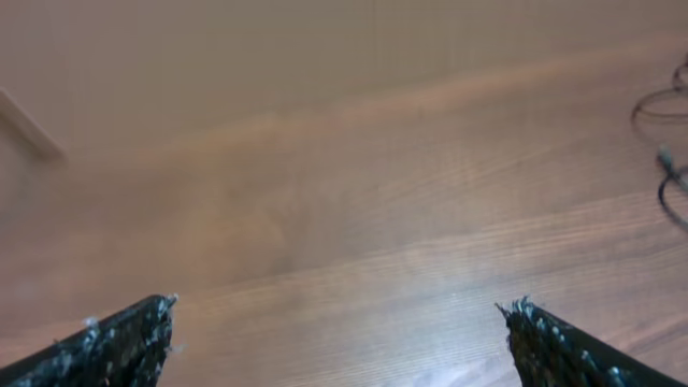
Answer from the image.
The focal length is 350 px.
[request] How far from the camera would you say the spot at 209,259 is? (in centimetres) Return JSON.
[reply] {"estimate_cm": 50.1}
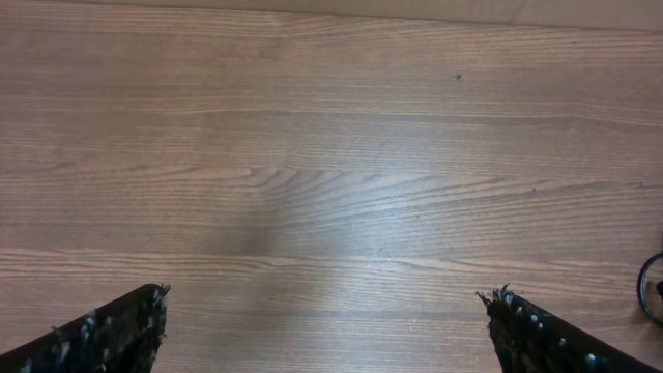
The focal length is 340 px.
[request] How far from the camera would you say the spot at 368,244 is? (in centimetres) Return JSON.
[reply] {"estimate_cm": 47.3}
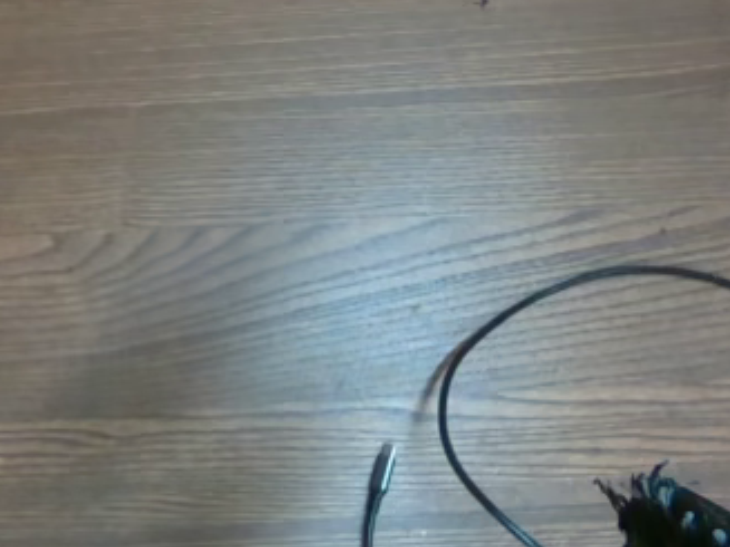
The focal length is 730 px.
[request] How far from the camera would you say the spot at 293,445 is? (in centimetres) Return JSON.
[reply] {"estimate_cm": 46.7}
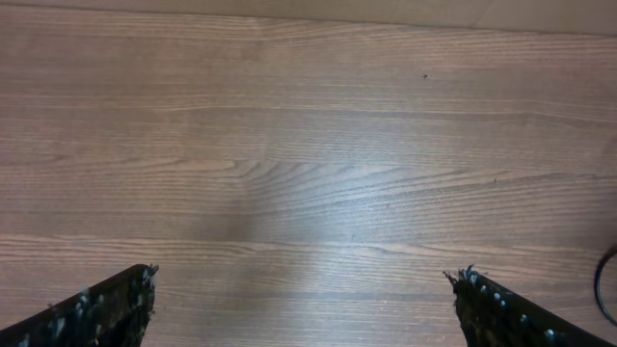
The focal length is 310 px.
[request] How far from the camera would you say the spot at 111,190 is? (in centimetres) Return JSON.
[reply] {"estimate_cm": 47.2}
